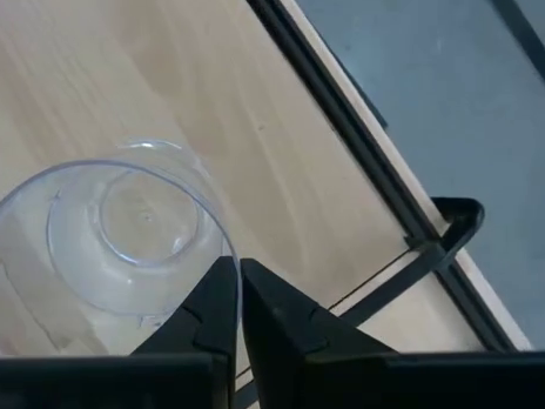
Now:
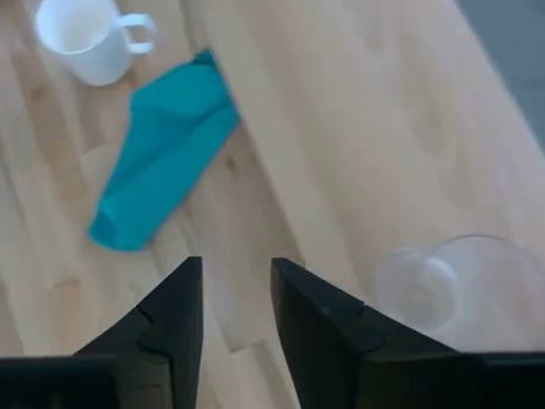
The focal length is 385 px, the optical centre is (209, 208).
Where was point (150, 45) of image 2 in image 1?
out of view
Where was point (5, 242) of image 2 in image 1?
out of view
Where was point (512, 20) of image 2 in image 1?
out of view
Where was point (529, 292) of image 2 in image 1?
[291, 234]
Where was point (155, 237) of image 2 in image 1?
out of view
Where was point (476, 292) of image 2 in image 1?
[239, 248]
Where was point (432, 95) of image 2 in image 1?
[157, 23]
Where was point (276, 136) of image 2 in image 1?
out of view
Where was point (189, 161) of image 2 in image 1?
out of view
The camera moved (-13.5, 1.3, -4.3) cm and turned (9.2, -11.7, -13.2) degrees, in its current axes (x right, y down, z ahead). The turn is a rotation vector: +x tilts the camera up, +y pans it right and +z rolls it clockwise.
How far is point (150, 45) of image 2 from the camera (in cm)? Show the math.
In image 1: out of view, so can't triangulate
Depth by eye ~ 48.8 cm
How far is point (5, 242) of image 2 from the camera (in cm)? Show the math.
In image 1: out of view, so can't triangulate
Depth by eye ~ 46.7 cm
